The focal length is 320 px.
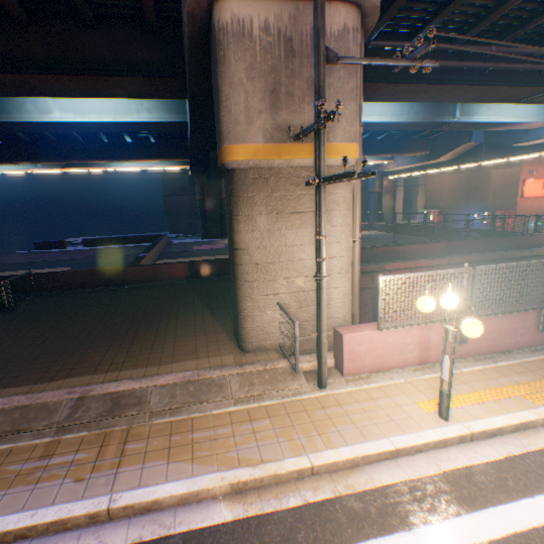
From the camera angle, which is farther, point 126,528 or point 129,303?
point 129,303

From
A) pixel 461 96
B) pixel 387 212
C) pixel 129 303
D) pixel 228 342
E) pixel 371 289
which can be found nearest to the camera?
pixel 228 342

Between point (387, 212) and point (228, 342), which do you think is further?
point (387, 212)

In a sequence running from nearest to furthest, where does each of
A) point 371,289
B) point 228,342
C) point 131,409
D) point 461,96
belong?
point 131,409 < point 228,342 < point 461,96 < point 371,289

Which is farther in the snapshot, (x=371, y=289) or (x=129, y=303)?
(x=371, y=289)

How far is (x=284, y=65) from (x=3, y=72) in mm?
8387

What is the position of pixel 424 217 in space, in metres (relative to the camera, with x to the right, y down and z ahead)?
(13.72, -4.91, 29.90)

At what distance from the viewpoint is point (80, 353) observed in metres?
8.33

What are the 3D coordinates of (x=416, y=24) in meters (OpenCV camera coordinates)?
(4.76, -8.19, 11.04)

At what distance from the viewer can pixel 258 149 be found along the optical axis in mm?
7182

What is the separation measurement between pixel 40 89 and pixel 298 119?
909cm

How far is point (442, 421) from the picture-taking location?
5663mm

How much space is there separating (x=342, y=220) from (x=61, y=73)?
9.37m

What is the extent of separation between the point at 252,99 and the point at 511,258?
21.1m

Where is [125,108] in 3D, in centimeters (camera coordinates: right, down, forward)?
(-676, -752, 1470)

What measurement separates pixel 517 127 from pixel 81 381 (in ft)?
88.9

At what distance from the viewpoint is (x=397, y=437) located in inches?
209

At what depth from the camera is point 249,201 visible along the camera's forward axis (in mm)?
7407

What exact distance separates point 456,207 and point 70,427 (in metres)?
40.6

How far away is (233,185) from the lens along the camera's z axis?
7.33m

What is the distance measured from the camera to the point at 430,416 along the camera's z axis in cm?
580

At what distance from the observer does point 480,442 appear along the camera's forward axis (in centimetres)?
542

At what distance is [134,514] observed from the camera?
4.22 meters
